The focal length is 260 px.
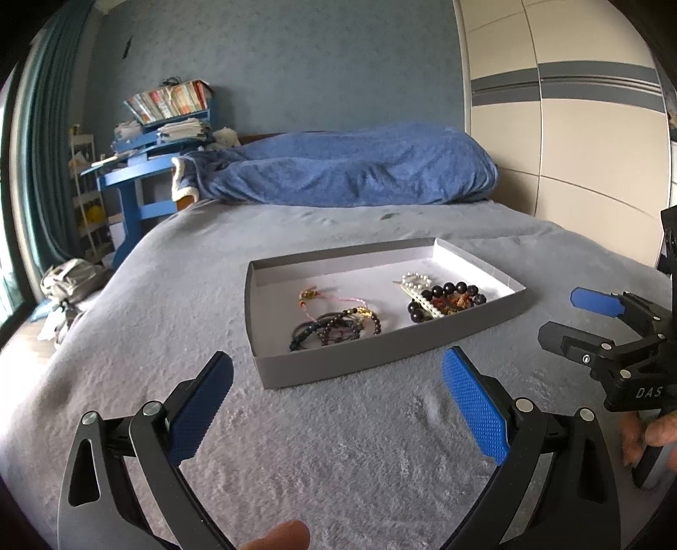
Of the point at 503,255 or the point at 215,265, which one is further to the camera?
the point at 503,255

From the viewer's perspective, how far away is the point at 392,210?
2.664 ft

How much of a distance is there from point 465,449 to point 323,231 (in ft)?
1.669

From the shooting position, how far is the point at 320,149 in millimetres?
1078

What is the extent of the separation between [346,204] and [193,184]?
0.596 metres

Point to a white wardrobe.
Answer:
(571, 127)

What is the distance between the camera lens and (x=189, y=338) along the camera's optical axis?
23.3 cm

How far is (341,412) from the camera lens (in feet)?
0.545

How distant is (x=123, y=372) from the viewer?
0.566 ft

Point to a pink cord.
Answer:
(338, 297)

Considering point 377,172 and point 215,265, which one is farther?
point 377,172

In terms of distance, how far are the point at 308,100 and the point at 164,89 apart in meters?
0.988

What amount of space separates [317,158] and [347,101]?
0.809 m

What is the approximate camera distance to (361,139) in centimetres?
108.9

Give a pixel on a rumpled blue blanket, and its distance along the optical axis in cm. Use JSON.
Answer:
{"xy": [347, 174], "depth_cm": 95.0}

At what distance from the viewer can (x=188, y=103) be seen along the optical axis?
44.93 inches

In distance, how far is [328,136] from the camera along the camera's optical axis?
3.631 ft

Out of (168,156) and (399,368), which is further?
(168,156)

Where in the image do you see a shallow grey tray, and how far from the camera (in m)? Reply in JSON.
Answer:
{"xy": [381, 356], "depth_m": 0.199}

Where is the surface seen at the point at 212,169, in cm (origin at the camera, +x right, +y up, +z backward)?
(-51.1, 44.5, -90.2)

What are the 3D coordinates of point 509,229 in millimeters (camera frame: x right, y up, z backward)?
(486, 143, -620)
